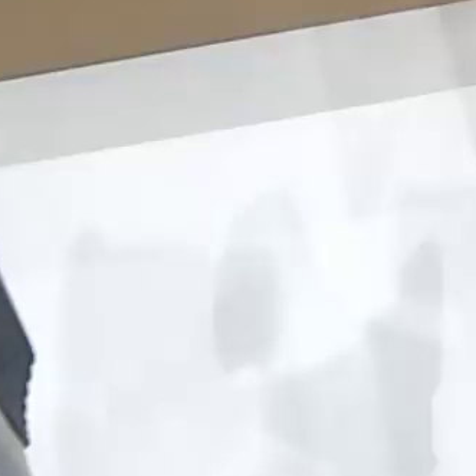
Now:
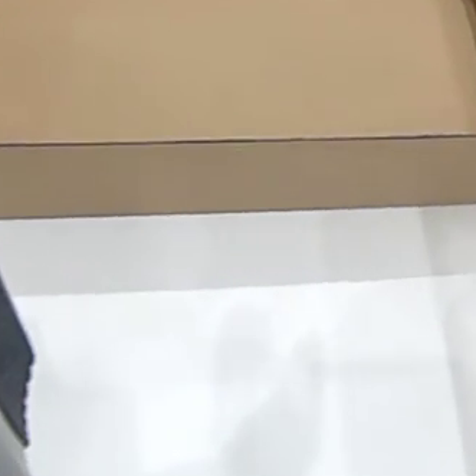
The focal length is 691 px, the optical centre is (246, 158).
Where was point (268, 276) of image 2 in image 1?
[255, 112]
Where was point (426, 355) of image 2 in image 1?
[454, 181]
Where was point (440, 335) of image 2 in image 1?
[471, 155]
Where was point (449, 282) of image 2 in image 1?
out of view
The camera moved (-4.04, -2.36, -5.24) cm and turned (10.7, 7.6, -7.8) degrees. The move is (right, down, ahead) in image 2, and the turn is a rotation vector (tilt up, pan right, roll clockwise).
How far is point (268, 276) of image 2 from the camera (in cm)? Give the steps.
In image 1: (255, 112)
Lens distortion: small
Without the rotation = (255, 112) rotated by (-10.7, -7.6, 7.8) degrees = (160, 237)
Shift in x = 160 − 268 = -108 px
Pixels from centre = 160 − 246 = -86 px
Depth = (focal length × move right − pixels from centre × move ahead) ÷ shift = (691 × (-4.04) − (-86) × (-5.24)) ÷ (-108) = (-2791.64 − 450.64) ÷ (-108) = -3242.28 ÷ (-108) = 30.0 cm
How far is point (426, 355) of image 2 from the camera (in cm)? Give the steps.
In image 1: (454, 181)
Lens distortion: small
Without the rotation = (454, 181) rotated by (-10.7, -7.6, 7.8) degrees = (348, 332)
Shift in x = 348 − 426 = -78 px
Pixels from centre = 348 − 246 = 102 px
Depth = (focal length × move right − pixels from centre × move ahead) ÷ shift = (691 × (-4.04) − 102 × (-5.24)) ÷ (-78) = (-2791.64 − (-534.48)) ÷ (-78) = -2257.16 ÷ (-78) = 28.9 cm
